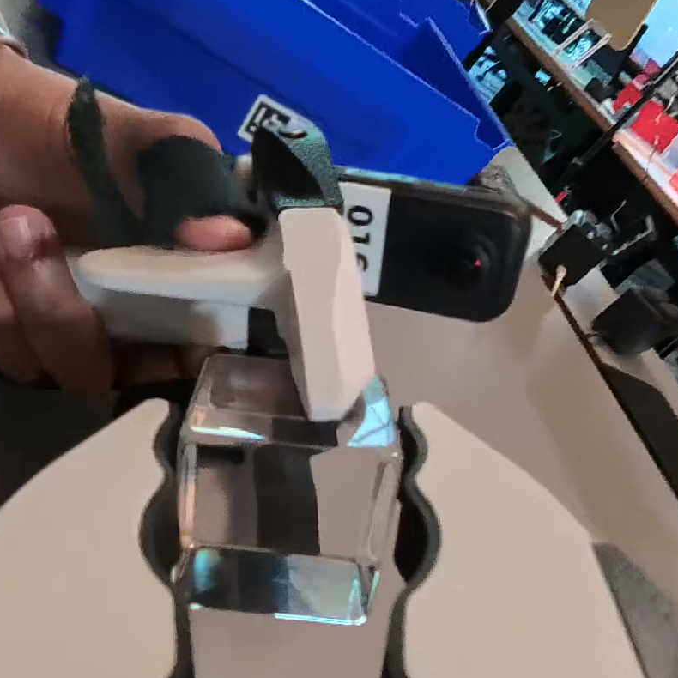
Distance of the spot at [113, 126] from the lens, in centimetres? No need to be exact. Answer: 19 cm
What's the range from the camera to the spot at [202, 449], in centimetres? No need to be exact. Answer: 11 cm
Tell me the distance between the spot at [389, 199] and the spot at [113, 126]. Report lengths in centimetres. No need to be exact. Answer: 10 cm
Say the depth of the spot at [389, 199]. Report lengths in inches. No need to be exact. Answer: 10 in
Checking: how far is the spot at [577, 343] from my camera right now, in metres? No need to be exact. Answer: 0.64 m
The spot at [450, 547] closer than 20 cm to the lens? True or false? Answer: true
